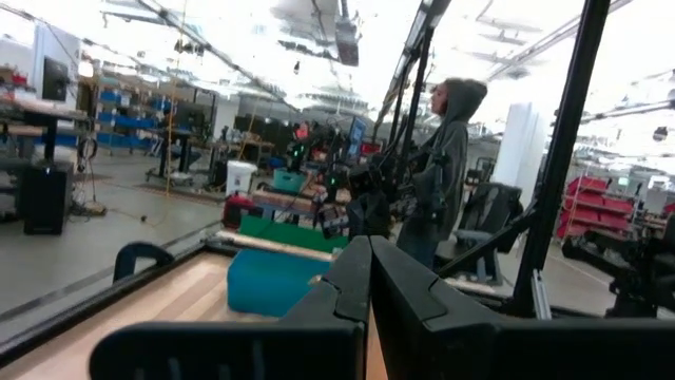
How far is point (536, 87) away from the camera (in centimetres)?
485.5

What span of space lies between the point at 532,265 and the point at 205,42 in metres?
5.76

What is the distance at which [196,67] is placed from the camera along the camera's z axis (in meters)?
5.40

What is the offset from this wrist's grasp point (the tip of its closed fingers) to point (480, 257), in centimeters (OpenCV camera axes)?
(30.2, 12.3, 64.4)

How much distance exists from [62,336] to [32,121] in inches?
163.92

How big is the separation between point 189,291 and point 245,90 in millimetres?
5394

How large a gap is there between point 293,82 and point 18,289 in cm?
430.3

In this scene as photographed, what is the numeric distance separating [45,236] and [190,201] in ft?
7.55

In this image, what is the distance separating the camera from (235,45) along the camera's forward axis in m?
5.39

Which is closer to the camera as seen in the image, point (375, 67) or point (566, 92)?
point (566, 92)

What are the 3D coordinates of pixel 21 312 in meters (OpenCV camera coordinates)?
(-1.729, 0.654, 1.839)

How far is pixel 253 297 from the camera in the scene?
0.55m

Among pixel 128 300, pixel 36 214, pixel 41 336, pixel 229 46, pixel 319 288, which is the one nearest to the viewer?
pixel 319 288

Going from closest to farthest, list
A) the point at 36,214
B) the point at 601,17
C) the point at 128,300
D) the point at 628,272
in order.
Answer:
the point at 128,300 → the point at 601,17 → the point at 628,272 → the point at 36,214

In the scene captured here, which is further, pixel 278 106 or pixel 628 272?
pixel 278 106

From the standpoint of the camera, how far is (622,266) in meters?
0.76

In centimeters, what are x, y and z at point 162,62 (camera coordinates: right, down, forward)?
(-277.7, -203.9, 532.2)

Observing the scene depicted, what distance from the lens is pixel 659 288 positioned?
72.2cm

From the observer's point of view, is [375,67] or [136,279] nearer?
[136,279]

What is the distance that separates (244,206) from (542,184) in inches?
146.17

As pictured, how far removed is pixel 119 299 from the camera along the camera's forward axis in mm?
518

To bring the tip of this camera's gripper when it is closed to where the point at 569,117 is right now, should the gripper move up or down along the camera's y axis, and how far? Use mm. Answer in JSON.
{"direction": "up", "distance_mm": 174}

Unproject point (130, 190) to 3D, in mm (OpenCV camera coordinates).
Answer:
(-3121, -32, 5052)

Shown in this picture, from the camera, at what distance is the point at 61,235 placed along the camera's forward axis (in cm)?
297.8

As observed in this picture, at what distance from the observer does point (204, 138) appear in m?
5.60

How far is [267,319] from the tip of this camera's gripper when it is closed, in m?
0.49

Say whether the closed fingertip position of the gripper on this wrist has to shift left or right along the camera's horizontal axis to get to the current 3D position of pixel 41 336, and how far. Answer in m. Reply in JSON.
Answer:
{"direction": "left", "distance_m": 0.357}
